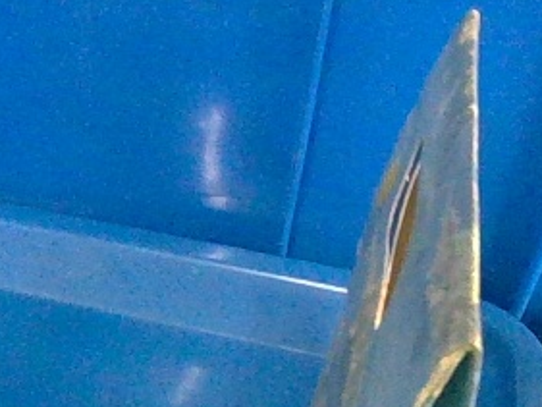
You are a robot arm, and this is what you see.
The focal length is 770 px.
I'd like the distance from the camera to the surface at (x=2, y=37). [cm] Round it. Somewhere near 29 cm.
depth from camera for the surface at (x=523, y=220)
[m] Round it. Roughly 0.29 m.
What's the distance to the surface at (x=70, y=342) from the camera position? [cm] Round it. It's about 30 cm away.
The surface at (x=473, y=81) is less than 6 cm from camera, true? No.
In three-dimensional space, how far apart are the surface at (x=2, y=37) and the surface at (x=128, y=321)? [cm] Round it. Around 12 cm.
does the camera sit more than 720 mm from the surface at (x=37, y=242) No.
